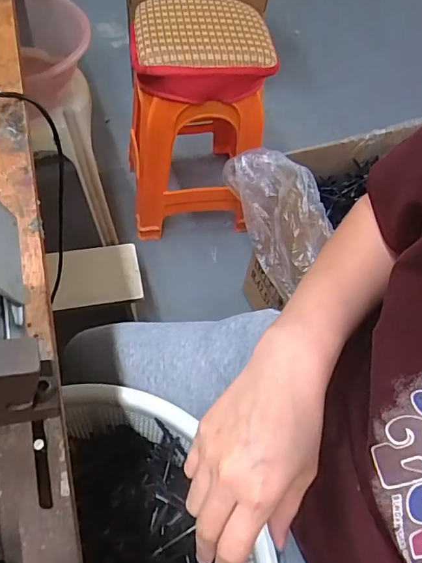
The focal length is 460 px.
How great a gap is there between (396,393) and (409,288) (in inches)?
2.49

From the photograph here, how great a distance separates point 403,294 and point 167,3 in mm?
973

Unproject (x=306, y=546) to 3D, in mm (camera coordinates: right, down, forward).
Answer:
(76, 211, 380)

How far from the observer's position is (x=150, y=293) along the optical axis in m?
1.237

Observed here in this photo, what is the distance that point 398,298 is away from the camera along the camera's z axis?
0.285m

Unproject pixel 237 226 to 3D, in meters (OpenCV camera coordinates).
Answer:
(0.075, -0.157, 1.320)

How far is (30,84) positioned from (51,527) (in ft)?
2.582

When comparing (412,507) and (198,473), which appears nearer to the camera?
(412,507)

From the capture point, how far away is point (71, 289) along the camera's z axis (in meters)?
0.961

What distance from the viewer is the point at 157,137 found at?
3.461 feet

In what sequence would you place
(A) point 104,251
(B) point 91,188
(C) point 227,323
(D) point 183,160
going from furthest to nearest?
(D) point 183,160 → (B) point 91,188 → (A) point 104,251 → (C) point 227,323

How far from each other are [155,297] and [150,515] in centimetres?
82.4

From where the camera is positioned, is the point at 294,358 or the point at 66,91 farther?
the point at 66,91

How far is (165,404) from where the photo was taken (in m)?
0.495

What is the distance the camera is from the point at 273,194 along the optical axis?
0.836m

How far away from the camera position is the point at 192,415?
486 millimetres

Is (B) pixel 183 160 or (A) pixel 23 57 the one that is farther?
(B) pixel 183 160

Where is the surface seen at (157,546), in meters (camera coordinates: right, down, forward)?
(-0.048, 0.237, 0.424)

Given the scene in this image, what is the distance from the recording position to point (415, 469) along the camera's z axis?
0.275 metres

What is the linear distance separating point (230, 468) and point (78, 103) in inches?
34.37

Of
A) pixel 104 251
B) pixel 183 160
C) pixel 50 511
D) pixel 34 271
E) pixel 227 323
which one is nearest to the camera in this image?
pixel 50 511

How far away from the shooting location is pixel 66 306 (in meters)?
0.942

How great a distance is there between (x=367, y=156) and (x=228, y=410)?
0.792m
